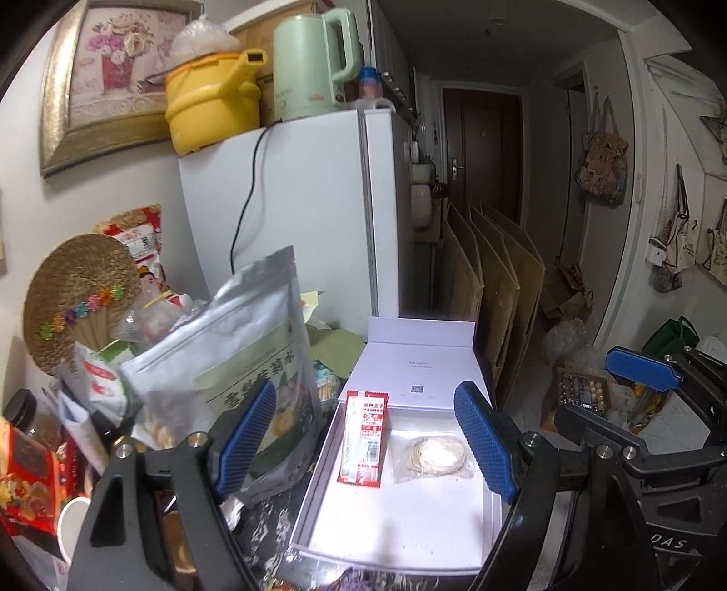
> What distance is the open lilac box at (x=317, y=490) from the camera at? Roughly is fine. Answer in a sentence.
The estimated depth of the open lilac box at (x=317, y=490) from the camera is 29cm.
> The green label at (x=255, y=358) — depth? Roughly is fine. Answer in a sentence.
The estimated depth of the green label at (x=255, y=358) from the camera is 25cm.
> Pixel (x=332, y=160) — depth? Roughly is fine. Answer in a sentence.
Pixel (x=332, y=160) has a depth from the camera of 44cm.
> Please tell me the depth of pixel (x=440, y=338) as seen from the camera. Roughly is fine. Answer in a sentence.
The camera depth at pixel (x=440, y=338) is 56cm.
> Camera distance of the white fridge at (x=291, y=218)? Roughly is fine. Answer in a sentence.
The distance from the camera to the white fridge at (x=291, y=218) is 51cm.
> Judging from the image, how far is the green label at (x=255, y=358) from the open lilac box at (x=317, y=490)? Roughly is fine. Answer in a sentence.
Measured point to point, the green label at (x=255, y=358) and the open lilac box at (x=317, y=490) are 19cm apart.
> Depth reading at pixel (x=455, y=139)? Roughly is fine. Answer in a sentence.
Pixel (x=455, y=139) is at a depth of 263cm.
